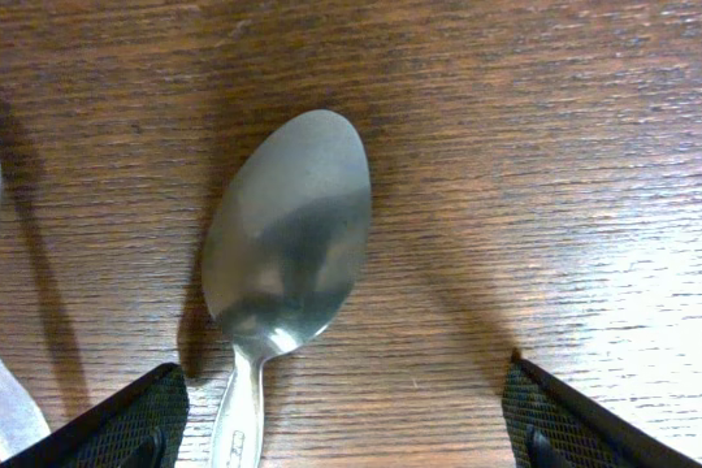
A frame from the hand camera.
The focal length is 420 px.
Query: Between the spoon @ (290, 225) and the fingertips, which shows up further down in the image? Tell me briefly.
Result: In the image, the fingertips appear further down.
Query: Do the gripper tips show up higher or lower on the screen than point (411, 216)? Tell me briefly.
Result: The gripper tips are lower in the picture.
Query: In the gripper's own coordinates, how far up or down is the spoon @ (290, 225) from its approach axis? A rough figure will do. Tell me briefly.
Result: Approximately 40 mm up.
